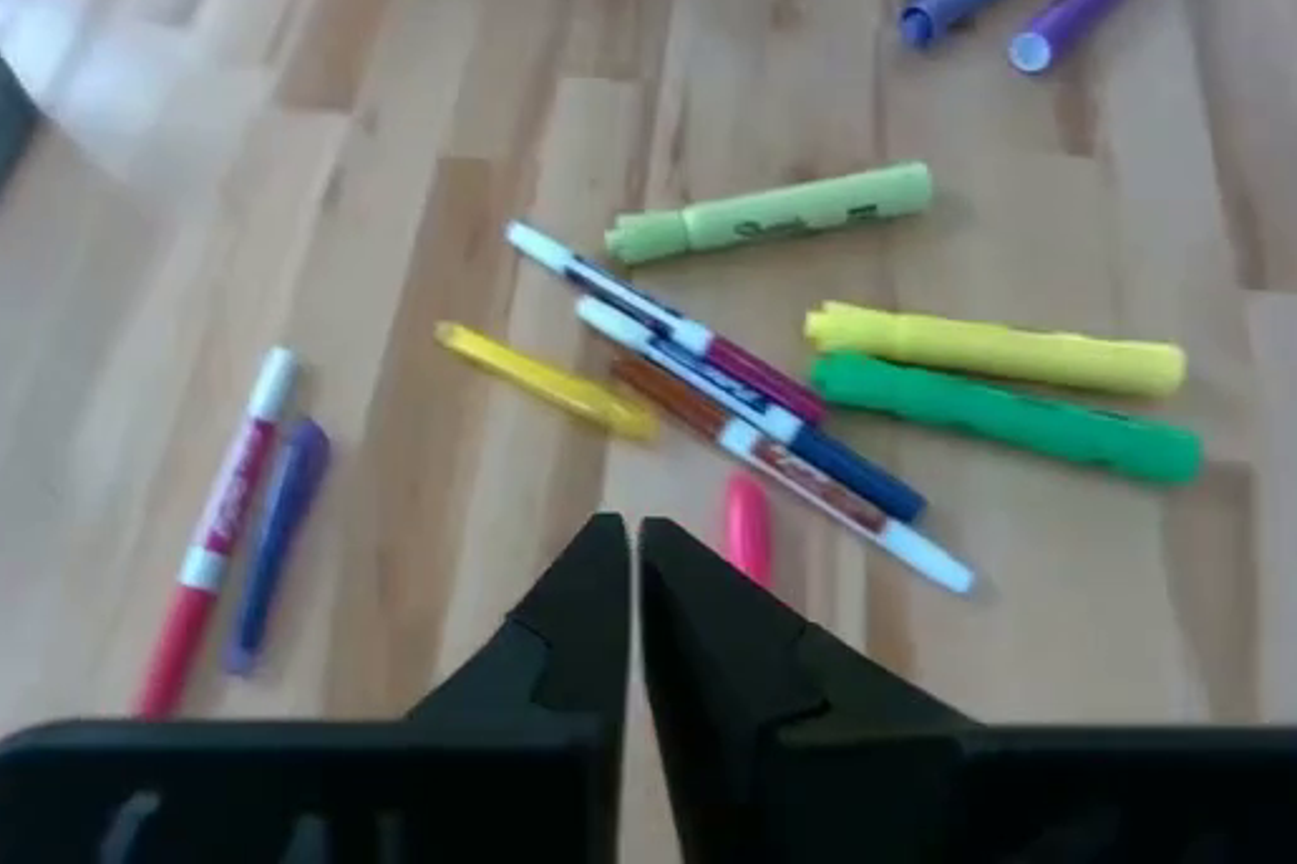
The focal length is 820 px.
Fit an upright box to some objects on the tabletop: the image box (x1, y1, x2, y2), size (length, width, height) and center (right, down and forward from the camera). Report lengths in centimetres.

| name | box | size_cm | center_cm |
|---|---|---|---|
| light green highlighter | [604, 161, 934, 264] | [12.0, 1.7, 1.6] | [4.5, -7.9, 31.3] |

